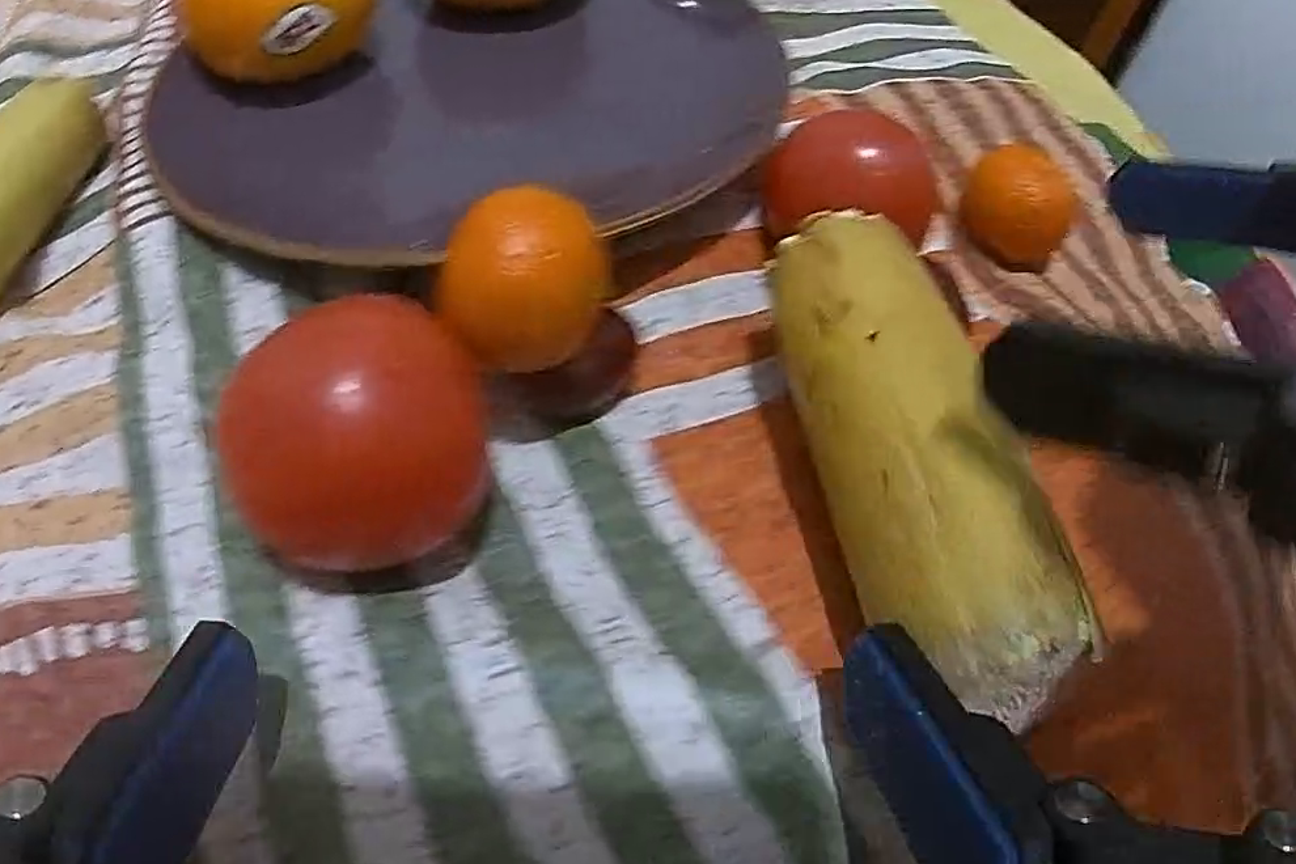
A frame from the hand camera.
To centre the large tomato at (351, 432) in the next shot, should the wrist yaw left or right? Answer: left
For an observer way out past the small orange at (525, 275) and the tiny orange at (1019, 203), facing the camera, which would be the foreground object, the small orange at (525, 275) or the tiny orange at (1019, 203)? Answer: the tiny orange
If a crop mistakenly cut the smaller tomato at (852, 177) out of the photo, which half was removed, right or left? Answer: right
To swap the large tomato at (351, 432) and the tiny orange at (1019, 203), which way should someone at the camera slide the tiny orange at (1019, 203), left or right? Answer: left
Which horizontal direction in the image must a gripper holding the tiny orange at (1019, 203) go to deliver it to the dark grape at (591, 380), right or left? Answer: left
